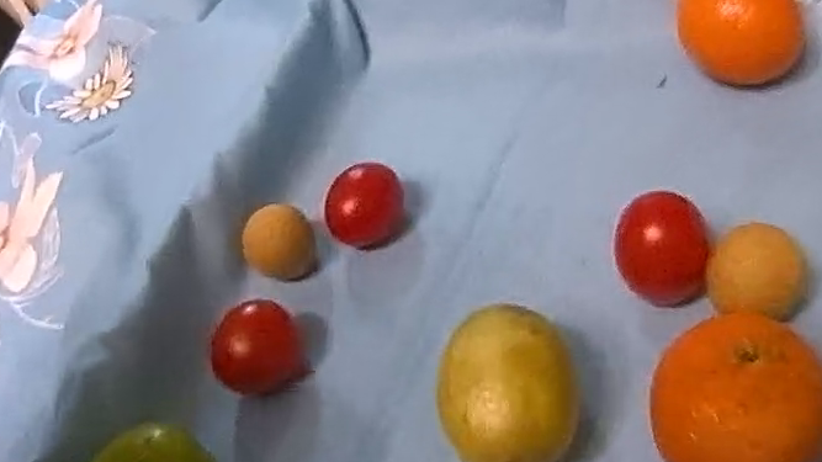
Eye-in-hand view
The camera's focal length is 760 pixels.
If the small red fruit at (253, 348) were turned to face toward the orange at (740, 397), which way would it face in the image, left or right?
right
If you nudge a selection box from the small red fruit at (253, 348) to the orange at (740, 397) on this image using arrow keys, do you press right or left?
right
